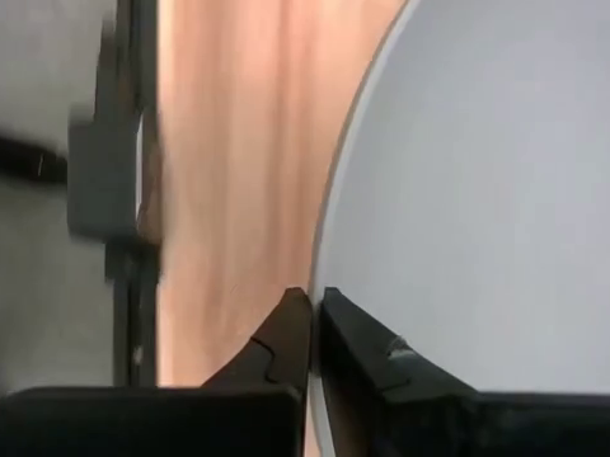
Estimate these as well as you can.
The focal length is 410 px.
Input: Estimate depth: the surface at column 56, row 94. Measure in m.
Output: 0.90
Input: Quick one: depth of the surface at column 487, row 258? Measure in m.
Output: 0.14
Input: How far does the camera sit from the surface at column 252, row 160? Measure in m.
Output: 0.19
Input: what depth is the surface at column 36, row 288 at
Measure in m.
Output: 0.89
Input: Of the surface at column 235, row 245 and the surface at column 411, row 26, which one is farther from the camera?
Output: surface at column 235, row 245
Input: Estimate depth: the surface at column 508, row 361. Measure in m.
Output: 0.15
